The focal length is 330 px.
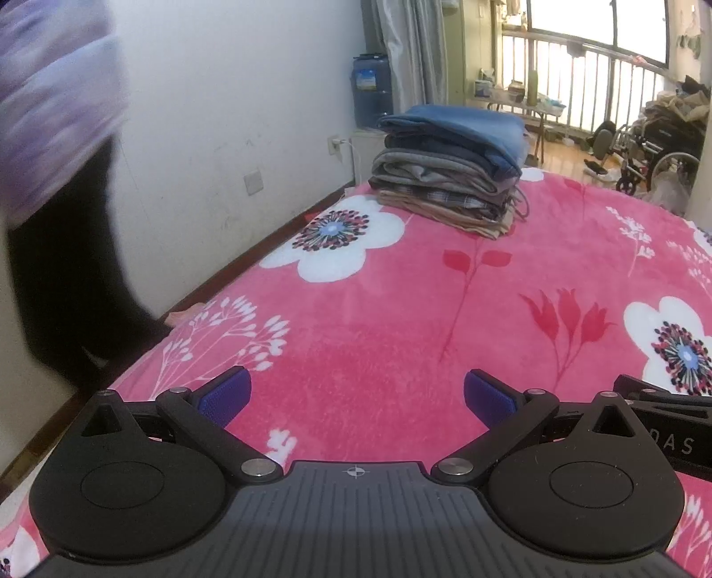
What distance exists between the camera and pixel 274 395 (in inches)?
12.57

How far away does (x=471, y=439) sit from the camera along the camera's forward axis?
10.51 inches

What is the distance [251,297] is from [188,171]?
32.06 inches

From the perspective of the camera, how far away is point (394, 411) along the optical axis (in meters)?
0.297

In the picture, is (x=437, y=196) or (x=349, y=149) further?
(x=349, y=149)

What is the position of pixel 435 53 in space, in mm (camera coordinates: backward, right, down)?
(-1316, 385, -1198)

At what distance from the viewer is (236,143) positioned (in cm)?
110.4

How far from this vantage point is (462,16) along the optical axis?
1.356m

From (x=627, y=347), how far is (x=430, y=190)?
0.388 meters

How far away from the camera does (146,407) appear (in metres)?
0.082

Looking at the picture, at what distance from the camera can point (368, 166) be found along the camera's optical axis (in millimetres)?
1671

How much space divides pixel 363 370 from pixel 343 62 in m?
1.581

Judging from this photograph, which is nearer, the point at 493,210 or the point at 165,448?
the point at 165,448

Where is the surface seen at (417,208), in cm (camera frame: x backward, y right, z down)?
(-56.0, 10.2, -14.8)

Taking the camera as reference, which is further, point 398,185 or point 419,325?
point 398,185

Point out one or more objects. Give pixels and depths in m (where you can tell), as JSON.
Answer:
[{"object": "pink flowered blanket", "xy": [400, 311], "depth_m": 0.393}, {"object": "blurred person", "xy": [58, 177]}, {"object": "blue water jug", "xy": [371, 89]}]

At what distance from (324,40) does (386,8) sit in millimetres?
338

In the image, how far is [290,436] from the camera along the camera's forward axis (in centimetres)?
28.5
